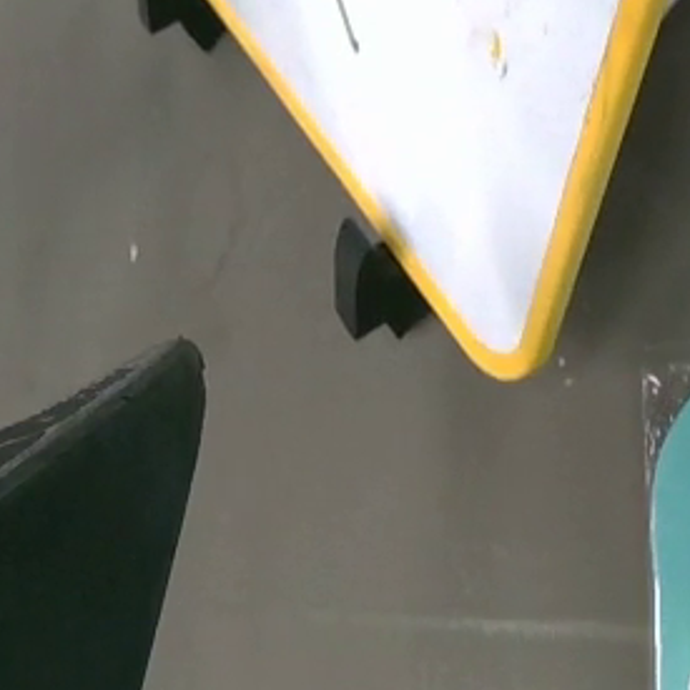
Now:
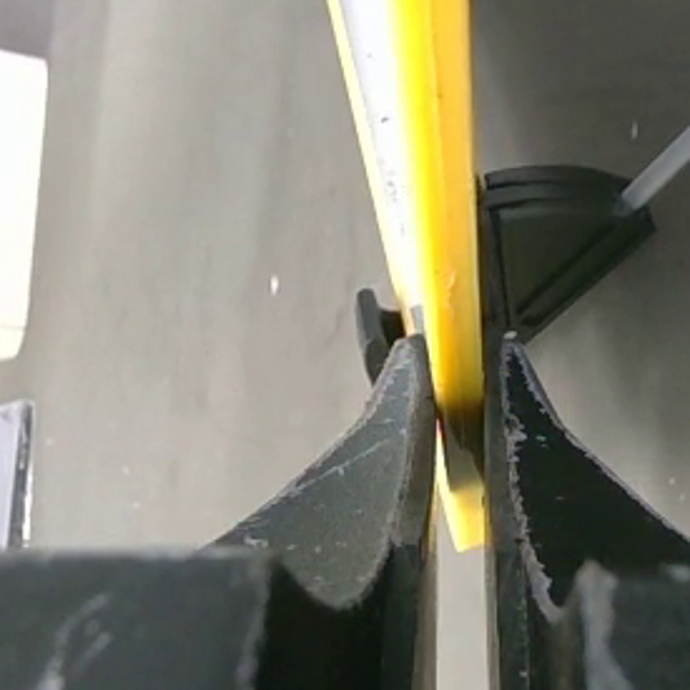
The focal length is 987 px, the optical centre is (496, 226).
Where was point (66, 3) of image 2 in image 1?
out of view
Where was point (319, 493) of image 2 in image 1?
on the gripper
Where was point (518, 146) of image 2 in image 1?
hidden
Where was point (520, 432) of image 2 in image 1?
on the gripper
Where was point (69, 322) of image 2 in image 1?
out of view
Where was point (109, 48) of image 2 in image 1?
out of view
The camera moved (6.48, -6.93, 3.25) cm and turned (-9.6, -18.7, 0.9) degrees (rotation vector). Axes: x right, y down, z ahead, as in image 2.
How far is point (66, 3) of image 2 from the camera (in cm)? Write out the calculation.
In image 1: out of view, so can't triangulate
Estimated depth ≈ 61.6 cm
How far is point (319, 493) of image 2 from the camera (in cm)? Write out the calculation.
In image 1: it moves with the camera, so can't triangulate
Estimated depth ≈ 9.1 cm
